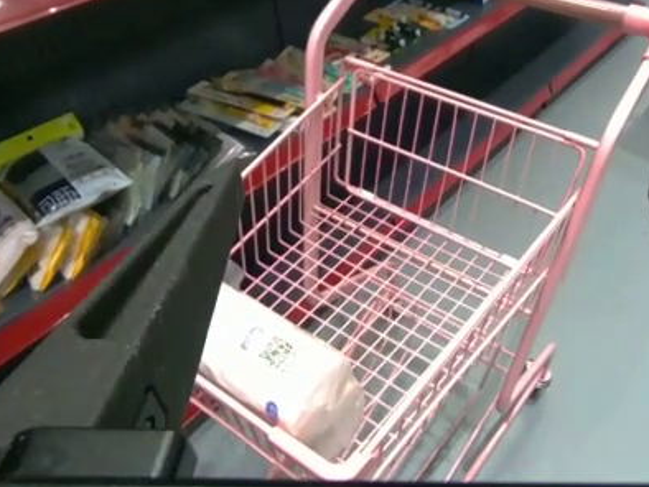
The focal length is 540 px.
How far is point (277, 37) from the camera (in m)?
1.285
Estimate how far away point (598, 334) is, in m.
1.333
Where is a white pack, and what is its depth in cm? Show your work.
Position in the image: (280, 374)
Endpoints: (255, 411), (307, 333)
Size in pixels = sqrt((307 - 255)^2 + (411 - 333)^2) = 94 px
Actual size ≈ 7.4 cm
Distance = focal length * actual size / size in pixels = 540 * 7.4 / 94 = 42.5 cm
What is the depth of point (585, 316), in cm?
137.2
